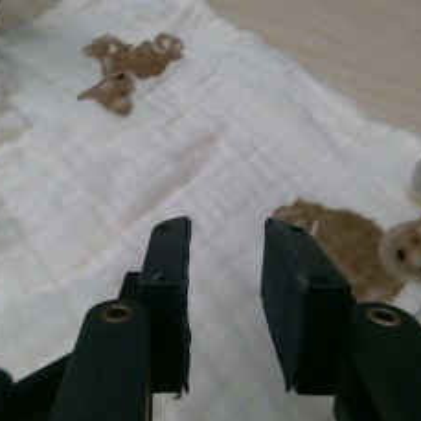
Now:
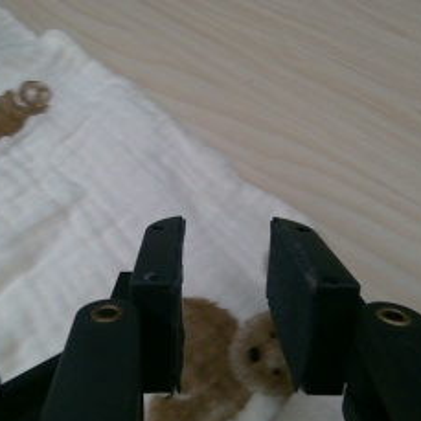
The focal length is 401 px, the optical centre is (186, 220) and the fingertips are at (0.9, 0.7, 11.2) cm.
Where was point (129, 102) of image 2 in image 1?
[260, 50]
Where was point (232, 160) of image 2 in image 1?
[360, 101]
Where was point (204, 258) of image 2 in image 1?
[346, 178]
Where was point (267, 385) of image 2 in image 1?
[418, 276]
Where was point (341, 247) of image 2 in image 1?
out of view
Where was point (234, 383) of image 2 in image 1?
[386, 276]
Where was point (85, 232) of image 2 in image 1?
[233, 155]
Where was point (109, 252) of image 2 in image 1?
[258, 171]
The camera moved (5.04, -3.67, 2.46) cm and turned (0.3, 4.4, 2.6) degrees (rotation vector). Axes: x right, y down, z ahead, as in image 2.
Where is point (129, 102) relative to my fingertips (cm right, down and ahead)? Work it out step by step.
Same point in image 1: (260, 50)
Lens distortion: small
Without the rotation = (260, 50) rotated by (-0.3, -4.4, -2.6) degrees = (221, 52)
Shift in x = 221 − 129 = 92 px
Pixels from centre = 221 − 186 = 35 px
Depth = (focal length × move right − pixels from centre × move ahead) ÷ shift = (401 × 5.04 − 35 × 2.46) ÷ 92 = (2021.04 − 86.1) ÷ 92 = 1934.94 ÷ 92 = 21.0 cm
Right of the camera = (x − centre x) × depth ÷ focal length = (129 − 186) × 21.0 ÷ 401 = -3.0 cm
Down from the camera = (y − centre y) × depth ÷ focal length = (102 − 220) × 21.0 ÷ 401 = -6.2 cm
Offset = (right, down, depth) − fingertips = (-3.0, -6.2, 21.0) − (0.9, 0.7, 11.2) = (-3.9, -6.9, 9.8) cm
Is that point where the fingertips would close? no
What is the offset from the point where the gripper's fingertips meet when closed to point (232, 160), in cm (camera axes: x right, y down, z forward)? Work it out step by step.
Same point in image 1: (360, 101)
Lens distortion: small
Without the rotation = (360, 101) rotated by (-0.3, -4.4, -2.6) degrees = (319, 100)
Shift in x = 319 − 232 = 87 px
Pixels from centre = 319 − 186 = 133 px
Depth = (focal length × move right − pixels from centre × move ahead) ÷ shift = (401 × 5.04 − 133 × 2.46) ÷ 87 = (2021.04 − 327.18) ÷ 87 = 1693.86 ÷ 87 = 19.5 cm
Right of the camera = (x − centre x) × depth ÷ focal length = (232 − 186) × 19.5 ÷ 401 = 2.2 cm
Down from the camera = (y − centre y) × depth ÷ focal length = (160 − 220) × 19.5 ÷ 401 = -2.9 cm
Offset = (right, down, depth) − fingertips = (2.2, -2.9, 19.5) − (0.9, 0.7, 11.2) = (1.3, -3.6, 8.3) cm
Is that point where the fingertips would close? no
